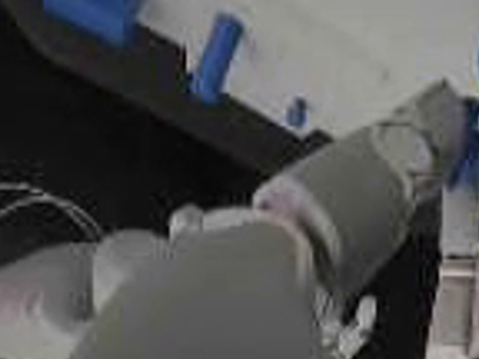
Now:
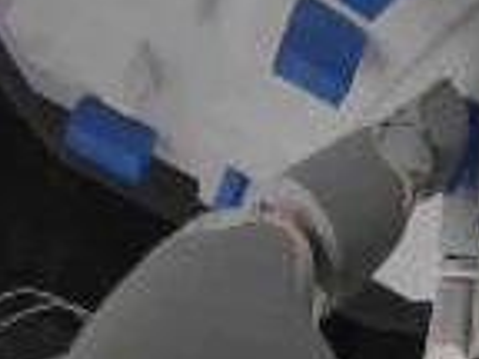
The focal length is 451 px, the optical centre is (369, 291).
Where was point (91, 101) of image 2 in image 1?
out of view
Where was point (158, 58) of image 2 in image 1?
out of view
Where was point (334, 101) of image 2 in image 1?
out of view
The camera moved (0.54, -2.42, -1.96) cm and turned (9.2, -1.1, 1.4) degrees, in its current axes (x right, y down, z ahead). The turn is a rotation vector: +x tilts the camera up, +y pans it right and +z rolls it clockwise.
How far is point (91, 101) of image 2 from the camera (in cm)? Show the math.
Match in image 1: out of view, so can't triangulate
Depth ≈ 26.0 cm
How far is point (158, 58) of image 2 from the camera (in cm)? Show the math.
Match in image 1: out of view, so can't triangulate
Depth ≈ 18.6 cm
